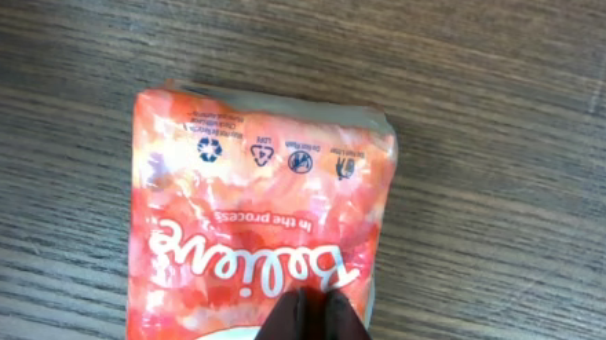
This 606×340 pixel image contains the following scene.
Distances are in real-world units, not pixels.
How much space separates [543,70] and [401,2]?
0.036 meters

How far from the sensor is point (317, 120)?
0.304 feet

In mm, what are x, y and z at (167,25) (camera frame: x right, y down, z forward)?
(-33, -35, 108)

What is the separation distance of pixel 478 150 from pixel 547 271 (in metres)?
0.037

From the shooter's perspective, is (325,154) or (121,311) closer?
(325,154)

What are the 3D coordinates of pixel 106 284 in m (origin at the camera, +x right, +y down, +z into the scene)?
(-0.056, 0.032, 0.130)

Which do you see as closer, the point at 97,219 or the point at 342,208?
the point at 342,208

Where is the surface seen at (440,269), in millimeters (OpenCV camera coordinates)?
(36, 26, 116)

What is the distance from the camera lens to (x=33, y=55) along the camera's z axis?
11.4 cm

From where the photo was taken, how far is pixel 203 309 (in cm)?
9.7

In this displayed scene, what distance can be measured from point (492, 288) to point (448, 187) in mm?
30

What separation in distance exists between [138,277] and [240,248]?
0.024 metres

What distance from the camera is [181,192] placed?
0.301ft

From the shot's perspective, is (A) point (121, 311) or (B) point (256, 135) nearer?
(B) point (256, 135)

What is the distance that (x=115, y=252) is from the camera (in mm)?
127

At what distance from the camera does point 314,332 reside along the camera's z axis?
95 millimetres

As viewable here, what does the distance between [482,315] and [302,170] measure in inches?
2.67

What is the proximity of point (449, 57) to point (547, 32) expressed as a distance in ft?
0.073

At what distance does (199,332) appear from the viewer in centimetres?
9.8

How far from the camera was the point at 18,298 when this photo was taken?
13.5 centimetres

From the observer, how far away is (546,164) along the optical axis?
106 millimetres
